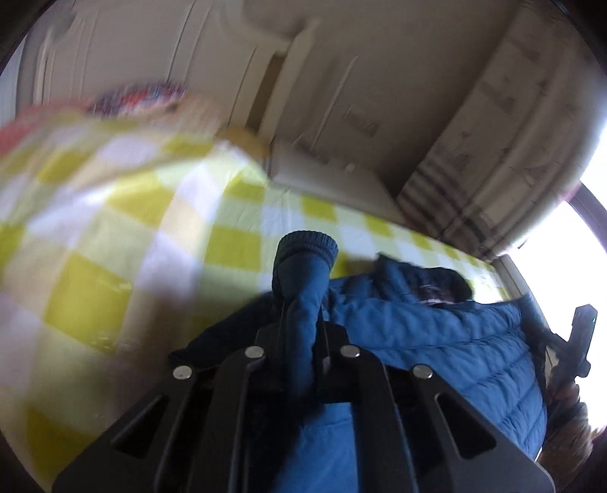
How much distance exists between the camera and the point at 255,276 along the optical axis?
8.12 inches

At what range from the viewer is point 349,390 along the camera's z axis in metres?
0.066

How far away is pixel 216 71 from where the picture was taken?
669mm

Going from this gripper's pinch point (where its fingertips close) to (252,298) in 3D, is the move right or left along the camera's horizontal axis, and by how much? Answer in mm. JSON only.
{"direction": "left", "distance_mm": 42}

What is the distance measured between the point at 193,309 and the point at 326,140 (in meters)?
0.993

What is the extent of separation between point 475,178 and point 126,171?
0.950m

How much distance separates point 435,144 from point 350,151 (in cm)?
40.7

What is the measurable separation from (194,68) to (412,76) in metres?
0.927

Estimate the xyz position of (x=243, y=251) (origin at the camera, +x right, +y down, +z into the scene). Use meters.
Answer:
(-0.057, 0.001, 0.221)

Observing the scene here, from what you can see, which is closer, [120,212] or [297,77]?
[120,212]

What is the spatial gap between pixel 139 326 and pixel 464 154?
1.018 m

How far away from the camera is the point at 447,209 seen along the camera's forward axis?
76.6cm

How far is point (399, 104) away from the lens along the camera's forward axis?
2.798 feet

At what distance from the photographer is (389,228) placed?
0.372 meters

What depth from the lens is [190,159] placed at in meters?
0.245

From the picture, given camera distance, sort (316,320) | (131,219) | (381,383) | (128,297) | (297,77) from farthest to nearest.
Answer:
1. (297,77)
2. (131,219)
3. (128,297)
4. (316,320)
5. (381,383)

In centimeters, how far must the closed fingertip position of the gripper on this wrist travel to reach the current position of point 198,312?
8.5

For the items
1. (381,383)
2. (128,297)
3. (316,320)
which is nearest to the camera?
(381,383)

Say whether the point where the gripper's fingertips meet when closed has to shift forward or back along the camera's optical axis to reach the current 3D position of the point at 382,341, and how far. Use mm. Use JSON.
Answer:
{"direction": "forward", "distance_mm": 23}

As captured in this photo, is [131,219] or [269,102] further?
[269,102]

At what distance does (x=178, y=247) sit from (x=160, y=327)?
8.0 centimetres

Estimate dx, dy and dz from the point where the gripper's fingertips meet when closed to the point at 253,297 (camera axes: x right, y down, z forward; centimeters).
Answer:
(-4.1, 0.4, 5.9)

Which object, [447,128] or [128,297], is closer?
[128,297]

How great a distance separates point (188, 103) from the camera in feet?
2.073

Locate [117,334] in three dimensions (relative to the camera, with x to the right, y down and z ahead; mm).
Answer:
(-128, 58, 116)

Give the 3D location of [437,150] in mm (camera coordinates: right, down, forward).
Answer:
(527, -391, 746)

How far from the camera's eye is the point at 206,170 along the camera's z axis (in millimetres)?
262
